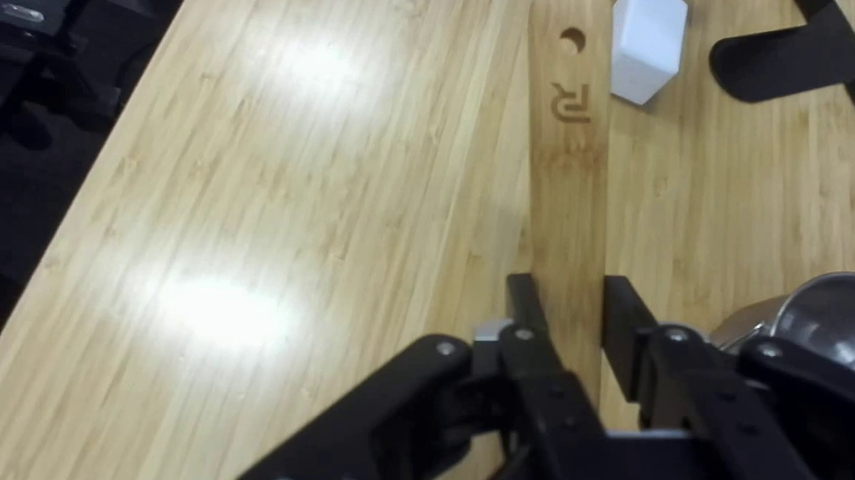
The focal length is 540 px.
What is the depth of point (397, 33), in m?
0.290
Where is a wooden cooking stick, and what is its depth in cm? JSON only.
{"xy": [572, 11], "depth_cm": 14.7}
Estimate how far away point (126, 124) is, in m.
0.235
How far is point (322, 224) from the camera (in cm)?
24.6
